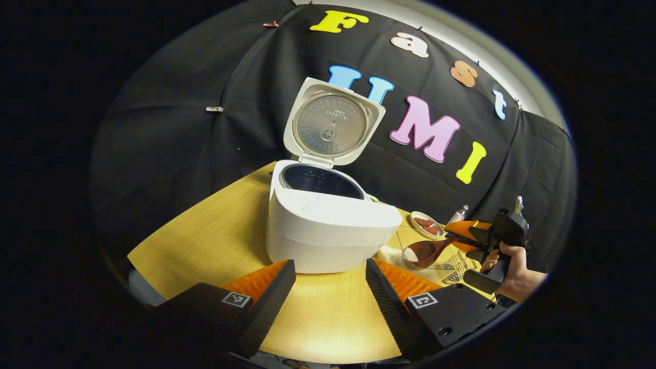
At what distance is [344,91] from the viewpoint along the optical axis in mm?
349

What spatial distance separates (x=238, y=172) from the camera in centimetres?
87.0

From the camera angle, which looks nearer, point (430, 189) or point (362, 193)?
point (362, 193)

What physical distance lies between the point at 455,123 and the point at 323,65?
2.630 ft

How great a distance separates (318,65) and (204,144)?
0.740 metres

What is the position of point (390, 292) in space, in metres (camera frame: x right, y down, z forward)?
(0.041, 0.079, 0.082)

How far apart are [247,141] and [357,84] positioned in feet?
2.179

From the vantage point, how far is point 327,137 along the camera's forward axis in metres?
0.438

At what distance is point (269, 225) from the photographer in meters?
0.243

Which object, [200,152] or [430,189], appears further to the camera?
[430,189]

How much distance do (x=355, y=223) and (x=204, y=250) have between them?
303 millimetres

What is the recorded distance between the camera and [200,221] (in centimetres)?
29.7

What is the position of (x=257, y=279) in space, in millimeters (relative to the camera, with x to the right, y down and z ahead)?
(-55, 80, 99)

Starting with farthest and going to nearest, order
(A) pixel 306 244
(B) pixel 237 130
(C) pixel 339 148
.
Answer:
(B) pixel 237 130 → (C) pixel 339 148 → (A) pixel 306 244

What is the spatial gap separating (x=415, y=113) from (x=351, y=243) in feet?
2.618

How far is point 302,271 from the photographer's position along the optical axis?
0.269 metres

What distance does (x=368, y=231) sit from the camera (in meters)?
0.230

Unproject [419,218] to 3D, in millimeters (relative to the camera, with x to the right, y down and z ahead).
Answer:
(472, 179, 746)

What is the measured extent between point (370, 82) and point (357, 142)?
492 mm

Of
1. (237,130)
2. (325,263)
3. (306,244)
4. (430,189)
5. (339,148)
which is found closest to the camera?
(306,244)

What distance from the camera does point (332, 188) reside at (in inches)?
18.98

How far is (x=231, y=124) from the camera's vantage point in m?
0.696

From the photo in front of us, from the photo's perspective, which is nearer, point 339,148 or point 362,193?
point 362,193
